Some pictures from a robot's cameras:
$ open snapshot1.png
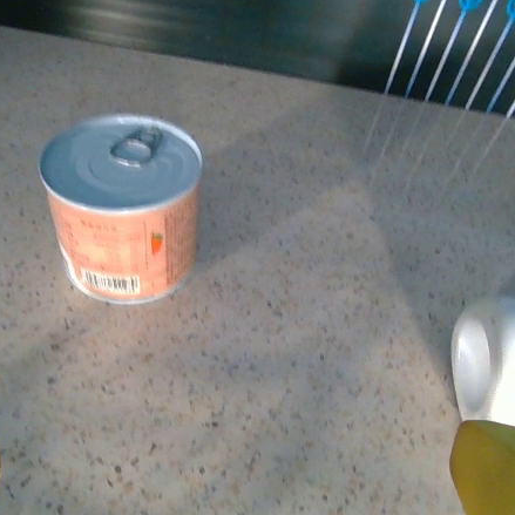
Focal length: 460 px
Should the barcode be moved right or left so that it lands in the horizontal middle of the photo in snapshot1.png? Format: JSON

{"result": "right"}

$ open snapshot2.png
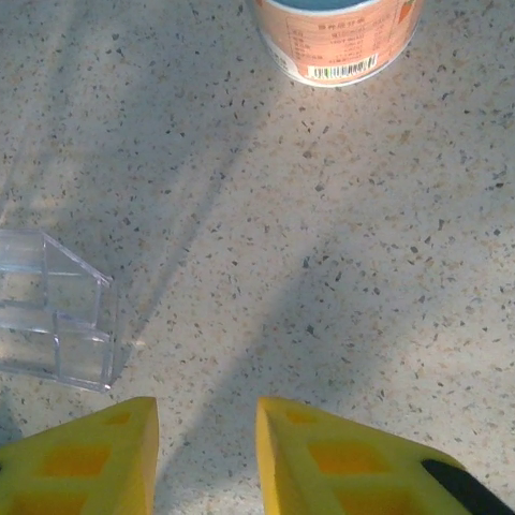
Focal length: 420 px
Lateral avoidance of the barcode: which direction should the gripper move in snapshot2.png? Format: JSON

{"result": "left"}

